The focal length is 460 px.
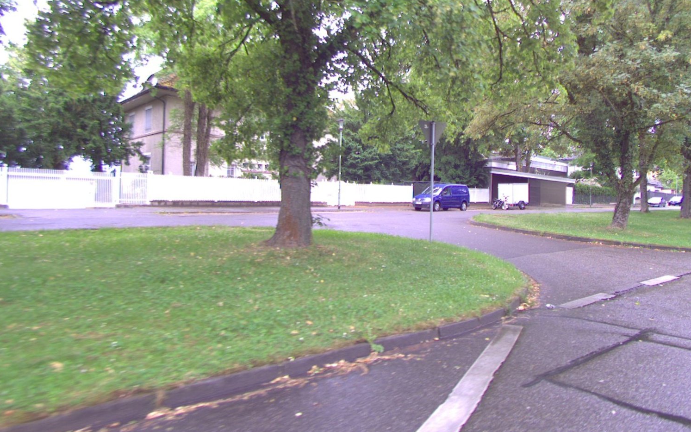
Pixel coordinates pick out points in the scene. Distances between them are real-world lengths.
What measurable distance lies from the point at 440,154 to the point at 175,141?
2166cm

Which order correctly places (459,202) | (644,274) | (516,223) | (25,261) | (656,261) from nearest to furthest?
1. (25,261)
2. (644,274)
3. (656,261)
4. (516,223)
5. (459,202)

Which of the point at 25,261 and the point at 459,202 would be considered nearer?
the point at 25,261

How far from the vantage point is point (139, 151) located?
3389 cm

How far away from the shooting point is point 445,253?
9978 millimetres

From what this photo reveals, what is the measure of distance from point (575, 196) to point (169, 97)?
154 ft

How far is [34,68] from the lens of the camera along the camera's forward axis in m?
8.38

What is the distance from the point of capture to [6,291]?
550 cm

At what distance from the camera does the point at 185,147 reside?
2505 cm

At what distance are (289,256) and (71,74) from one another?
17.2 ft

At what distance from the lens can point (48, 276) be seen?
616cm

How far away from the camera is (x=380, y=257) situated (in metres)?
8.94

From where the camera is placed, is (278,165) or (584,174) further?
(584,174)

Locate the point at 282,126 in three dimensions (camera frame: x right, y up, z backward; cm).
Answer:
(-115, 158, -847)

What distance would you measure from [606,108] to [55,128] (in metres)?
27.5

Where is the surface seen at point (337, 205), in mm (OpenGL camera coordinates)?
(-500, 633, -29990)

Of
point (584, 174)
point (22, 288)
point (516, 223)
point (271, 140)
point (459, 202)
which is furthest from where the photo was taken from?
point (584, 174)

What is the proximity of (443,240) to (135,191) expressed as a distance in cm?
1666

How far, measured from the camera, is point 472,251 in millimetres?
10228

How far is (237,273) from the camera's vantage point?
6.81 meters

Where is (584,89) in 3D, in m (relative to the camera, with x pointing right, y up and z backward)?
(9.47, 4.83, -17.61)

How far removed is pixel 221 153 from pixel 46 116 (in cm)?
1849
